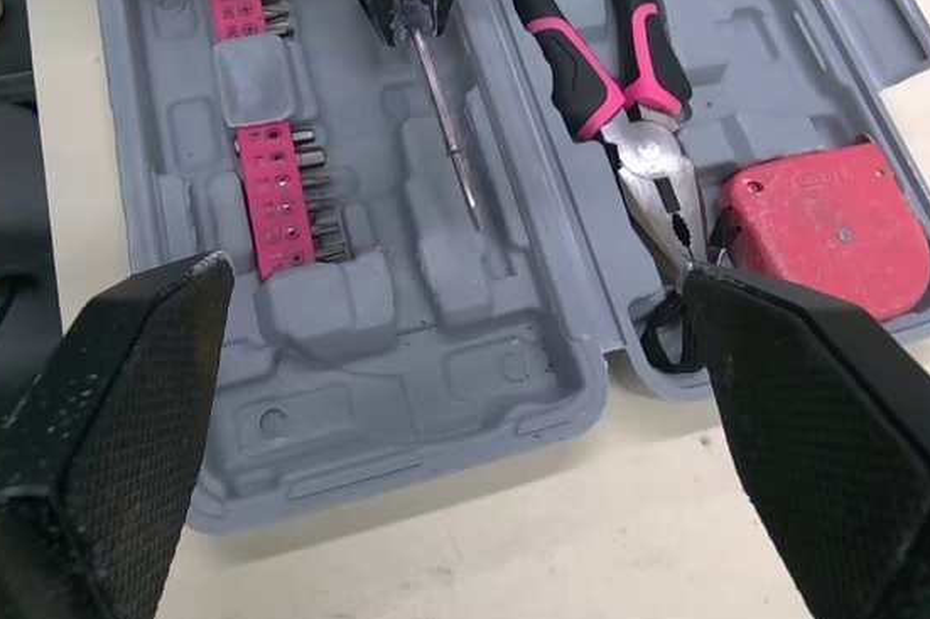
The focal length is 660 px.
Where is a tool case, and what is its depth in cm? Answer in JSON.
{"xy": [446, 351], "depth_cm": 18.9}
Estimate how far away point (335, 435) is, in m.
0.177
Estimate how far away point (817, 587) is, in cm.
7.1
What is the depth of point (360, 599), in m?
0.174
